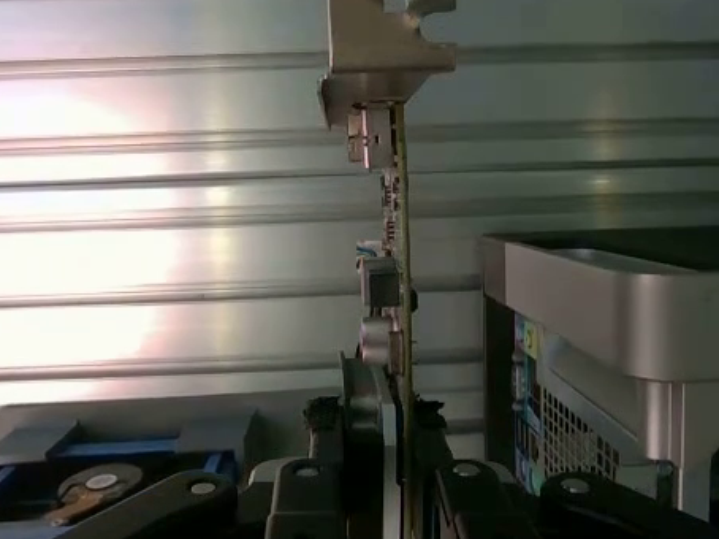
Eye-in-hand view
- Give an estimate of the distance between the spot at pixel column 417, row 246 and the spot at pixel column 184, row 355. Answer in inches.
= 5.4
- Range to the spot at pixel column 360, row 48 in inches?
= 4.9
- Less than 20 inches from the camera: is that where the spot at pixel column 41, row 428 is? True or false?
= True
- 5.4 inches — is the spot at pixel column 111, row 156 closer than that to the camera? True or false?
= False
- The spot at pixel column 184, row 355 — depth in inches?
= 13.1
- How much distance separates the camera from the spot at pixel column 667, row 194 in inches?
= 13.2
